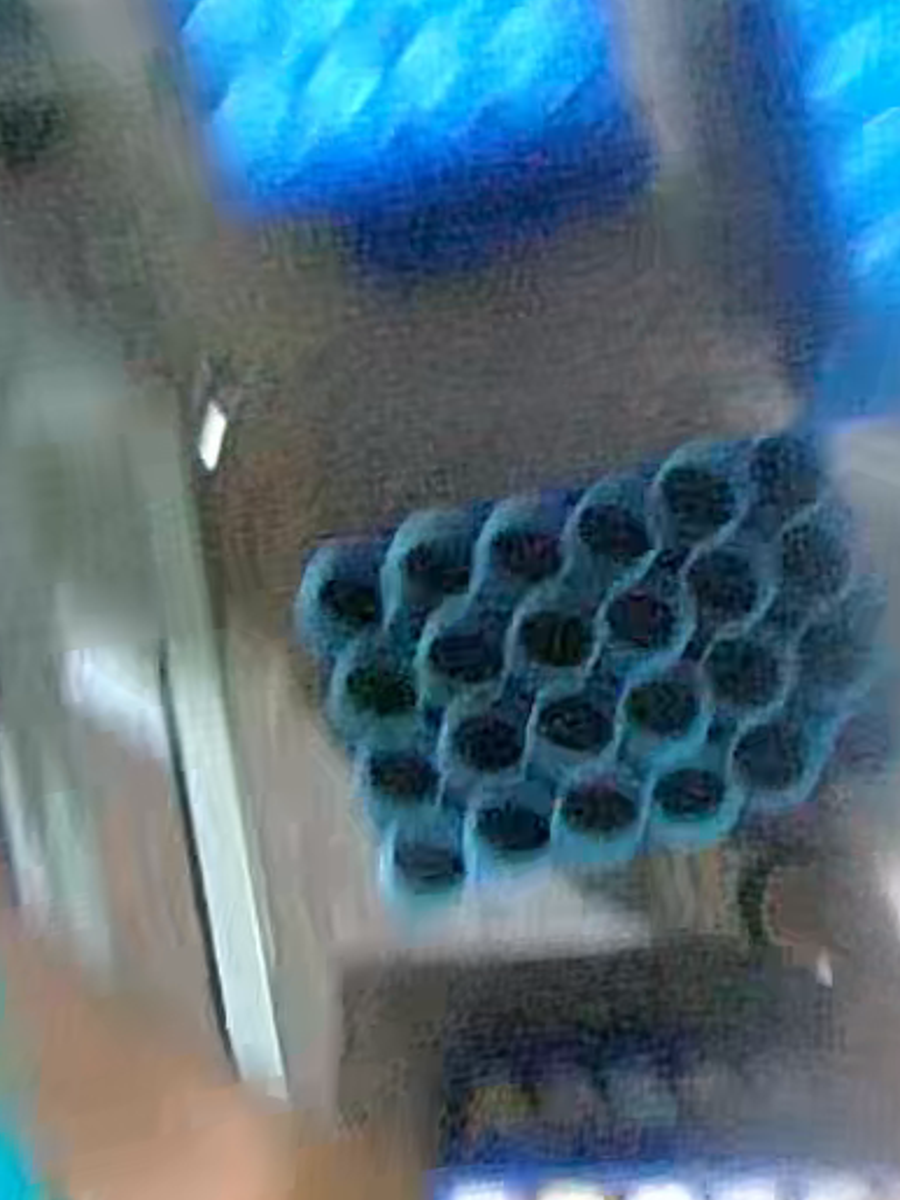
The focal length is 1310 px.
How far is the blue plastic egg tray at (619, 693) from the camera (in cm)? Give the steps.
Edge pixels: (329, 734), (875, 599)
Physical size ≈ 41.3 cm
Size in pixels = sqrt((875 - 329)^2 + (734 - 599)^2) = 562 px
Depth = focal length * physical size / size in pixels = 1310 * 41.3 / 562 = 96.3 cm
